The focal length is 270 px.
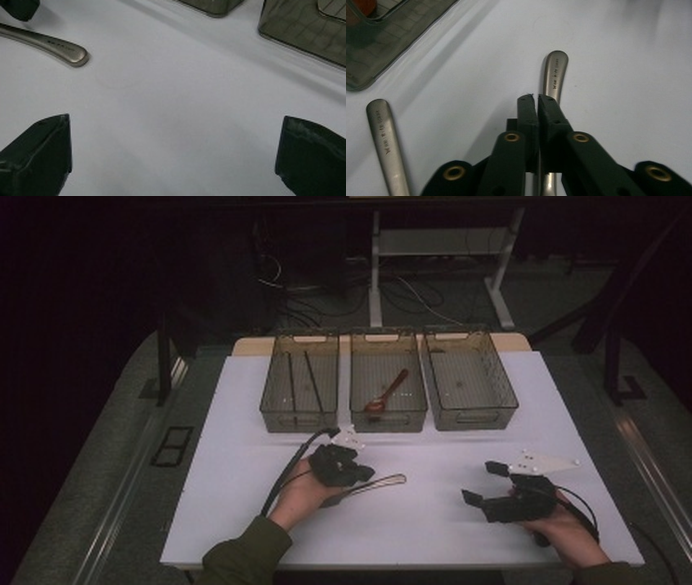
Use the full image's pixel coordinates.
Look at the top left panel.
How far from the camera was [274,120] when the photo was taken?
6.22 inches

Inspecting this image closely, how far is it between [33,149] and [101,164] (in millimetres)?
80

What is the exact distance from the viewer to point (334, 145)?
0.076 metres

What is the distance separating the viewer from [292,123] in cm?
9.0

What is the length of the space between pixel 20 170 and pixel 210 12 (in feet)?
0.665

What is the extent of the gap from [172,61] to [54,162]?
133mm

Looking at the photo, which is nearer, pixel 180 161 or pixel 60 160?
pixel 60 160

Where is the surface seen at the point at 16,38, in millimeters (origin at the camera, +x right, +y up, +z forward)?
(-135, 52, 217)

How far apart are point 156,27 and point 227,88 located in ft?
0.281

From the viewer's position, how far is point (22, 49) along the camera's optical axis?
8.28 inches

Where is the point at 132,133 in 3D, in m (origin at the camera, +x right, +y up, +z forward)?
(-0.024, -0.021, 0.155)

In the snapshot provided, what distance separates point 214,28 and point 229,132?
9.9cm

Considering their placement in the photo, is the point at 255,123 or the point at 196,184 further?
the point at 255,123

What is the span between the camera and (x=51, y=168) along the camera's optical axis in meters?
0.072

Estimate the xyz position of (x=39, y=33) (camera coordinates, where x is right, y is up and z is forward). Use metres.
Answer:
(-0.117, 0.057, 0.224)

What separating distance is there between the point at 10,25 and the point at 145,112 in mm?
170

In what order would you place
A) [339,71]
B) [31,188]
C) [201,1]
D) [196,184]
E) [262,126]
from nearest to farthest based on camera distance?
[31,188] → [196,184] → [262,126] → [339,71] → [201,1]

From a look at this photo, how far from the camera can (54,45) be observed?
206 millimetres

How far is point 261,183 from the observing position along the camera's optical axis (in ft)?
0.437

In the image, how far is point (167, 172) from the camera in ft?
0.452

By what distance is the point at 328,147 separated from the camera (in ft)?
0.250

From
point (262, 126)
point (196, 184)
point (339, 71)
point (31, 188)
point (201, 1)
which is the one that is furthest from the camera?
point (201, 1)

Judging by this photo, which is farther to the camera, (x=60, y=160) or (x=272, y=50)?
(x=272, y=50)
